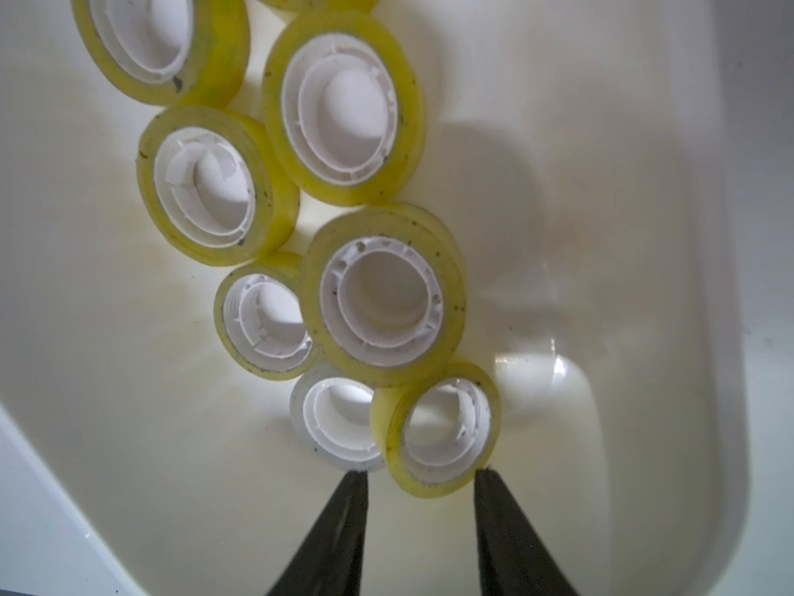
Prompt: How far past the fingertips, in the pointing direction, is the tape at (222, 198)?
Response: Around 6.0 cm

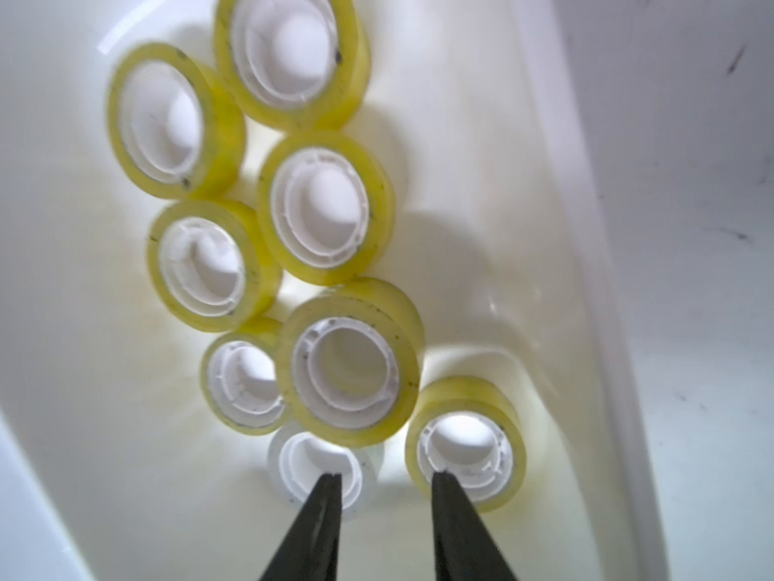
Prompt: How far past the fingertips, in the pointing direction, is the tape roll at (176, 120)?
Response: Around 7.8 cm

